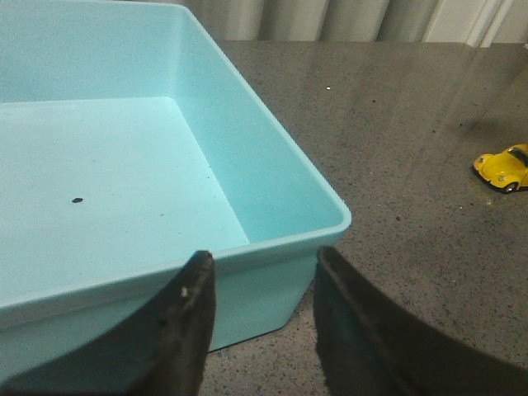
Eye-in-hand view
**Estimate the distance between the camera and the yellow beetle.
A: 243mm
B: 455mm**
B

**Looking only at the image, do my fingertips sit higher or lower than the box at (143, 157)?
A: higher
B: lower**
B

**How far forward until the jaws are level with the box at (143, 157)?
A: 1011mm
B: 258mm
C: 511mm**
B

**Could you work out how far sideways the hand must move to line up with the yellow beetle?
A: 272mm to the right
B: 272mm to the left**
A

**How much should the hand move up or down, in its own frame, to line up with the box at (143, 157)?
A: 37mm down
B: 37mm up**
A

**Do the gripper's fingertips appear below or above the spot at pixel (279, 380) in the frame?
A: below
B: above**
B

